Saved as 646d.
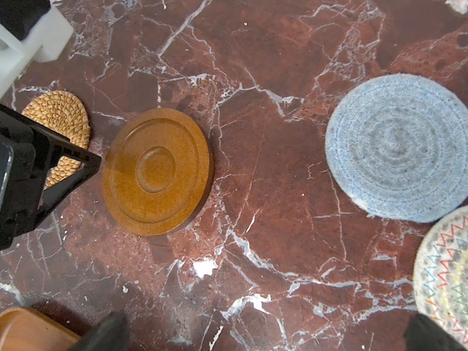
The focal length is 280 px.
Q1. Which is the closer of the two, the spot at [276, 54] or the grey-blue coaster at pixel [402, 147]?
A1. the grey-blue coaster at pixel [402, 147]

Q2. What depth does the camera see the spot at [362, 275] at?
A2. 19.9 centimetres

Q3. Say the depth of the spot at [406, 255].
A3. 19.2 centimetres

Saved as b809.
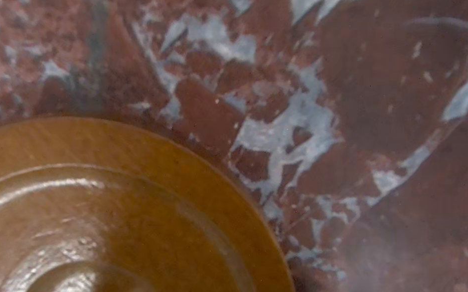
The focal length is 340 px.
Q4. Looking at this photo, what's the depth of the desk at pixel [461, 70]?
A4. 9.0 centimetres

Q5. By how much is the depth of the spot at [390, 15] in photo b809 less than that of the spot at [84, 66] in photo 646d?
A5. 24.6 centimetres

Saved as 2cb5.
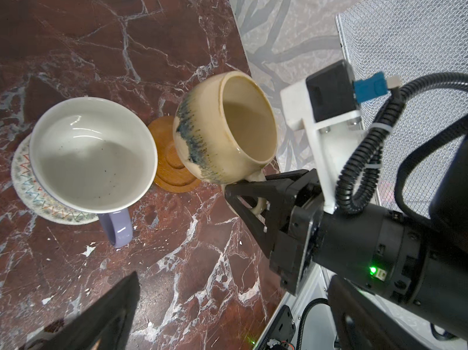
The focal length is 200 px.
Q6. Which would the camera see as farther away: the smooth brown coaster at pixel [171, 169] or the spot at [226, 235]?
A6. the spot at [226, 235]

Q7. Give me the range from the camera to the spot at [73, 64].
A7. 22.6 centimetres

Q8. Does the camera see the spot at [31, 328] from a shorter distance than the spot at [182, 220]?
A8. yes

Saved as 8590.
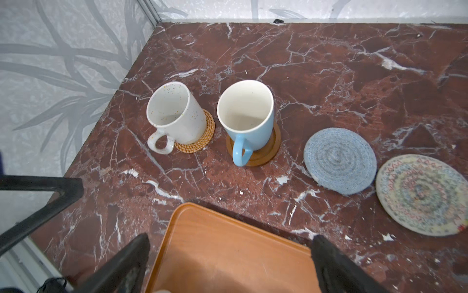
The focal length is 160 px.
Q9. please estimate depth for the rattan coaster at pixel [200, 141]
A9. 36.7 centimetres

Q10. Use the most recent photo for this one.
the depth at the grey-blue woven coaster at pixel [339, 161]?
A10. 27.7 centimetres

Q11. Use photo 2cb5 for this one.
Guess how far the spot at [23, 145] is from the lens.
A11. 18.7 centimetres

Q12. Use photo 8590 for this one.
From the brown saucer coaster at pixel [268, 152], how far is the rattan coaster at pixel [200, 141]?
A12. 15.0 centimetres

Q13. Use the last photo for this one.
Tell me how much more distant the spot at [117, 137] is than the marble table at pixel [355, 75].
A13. 12.4 centimetres

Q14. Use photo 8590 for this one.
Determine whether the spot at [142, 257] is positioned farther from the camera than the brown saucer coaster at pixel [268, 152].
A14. no

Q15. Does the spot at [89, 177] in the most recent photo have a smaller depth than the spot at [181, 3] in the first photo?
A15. no

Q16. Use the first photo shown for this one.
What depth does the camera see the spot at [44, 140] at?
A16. 19.4 centimetres

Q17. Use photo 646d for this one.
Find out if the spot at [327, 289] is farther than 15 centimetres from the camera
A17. yes

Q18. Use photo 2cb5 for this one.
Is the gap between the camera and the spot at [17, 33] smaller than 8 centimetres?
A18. no

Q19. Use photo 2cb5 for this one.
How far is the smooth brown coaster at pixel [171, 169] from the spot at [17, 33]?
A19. 20.2 centimetres

